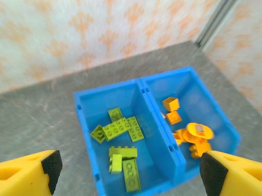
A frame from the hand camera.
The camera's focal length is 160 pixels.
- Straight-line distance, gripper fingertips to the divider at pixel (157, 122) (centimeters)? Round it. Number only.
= 24
